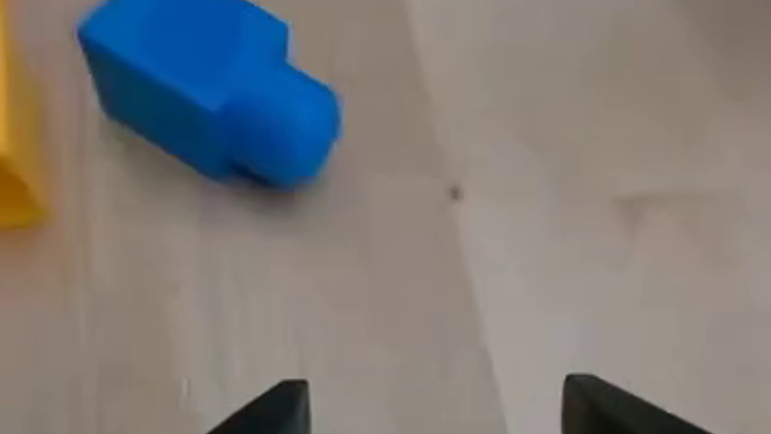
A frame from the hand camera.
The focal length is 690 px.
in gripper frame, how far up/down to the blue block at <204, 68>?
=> Up by 48 mm.
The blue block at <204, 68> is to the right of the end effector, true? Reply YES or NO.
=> NO.
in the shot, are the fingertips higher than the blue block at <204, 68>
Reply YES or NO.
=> NO.
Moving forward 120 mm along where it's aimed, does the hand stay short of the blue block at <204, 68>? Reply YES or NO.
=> NO.
